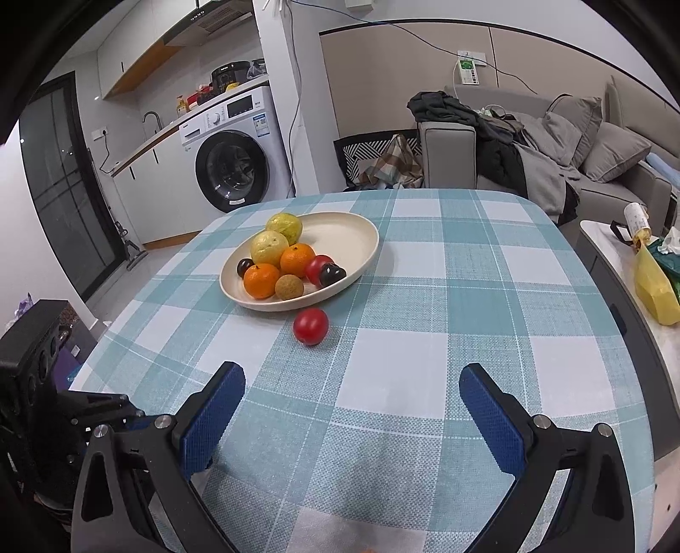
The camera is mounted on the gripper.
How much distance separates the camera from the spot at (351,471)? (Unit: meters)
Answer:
0.136 meters
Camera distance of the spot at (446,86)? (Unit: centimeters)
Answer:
106.5 centimeters
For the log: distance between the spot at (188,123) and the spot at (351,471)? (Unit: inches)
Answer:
62.9 inches
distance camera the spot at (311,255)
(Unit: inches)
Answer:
11.0 inches
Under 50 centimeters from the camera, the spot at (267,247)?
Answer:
yep
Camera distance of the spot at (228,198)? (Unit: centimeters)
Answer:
122.6 centimeters
